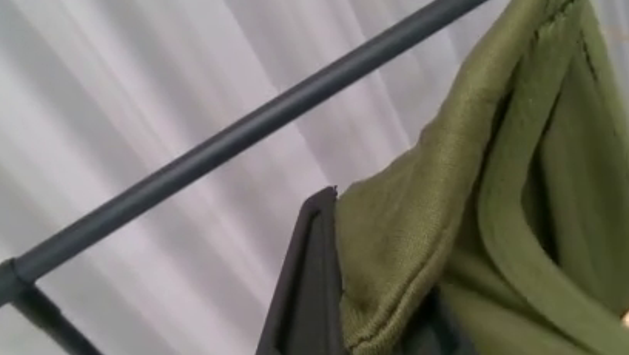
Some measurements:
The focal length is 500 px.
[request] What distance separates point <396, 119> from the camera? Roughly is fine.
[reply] 118 cm.
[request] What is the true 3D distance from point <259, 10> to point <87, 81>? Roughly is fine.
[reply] 35 cm.
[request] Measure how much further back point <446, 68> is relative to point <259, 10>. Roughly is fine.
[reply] 17 cm.
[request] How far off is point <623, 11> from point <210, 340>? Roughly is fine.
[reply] 130 cm.
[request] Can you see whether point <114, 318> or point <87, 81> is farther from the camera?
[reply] Point <114, 318>.
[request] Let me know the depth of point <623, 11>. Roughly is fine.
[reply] 126 cm.
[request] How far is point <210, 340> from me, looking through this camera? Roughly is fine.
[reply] 123 cm.
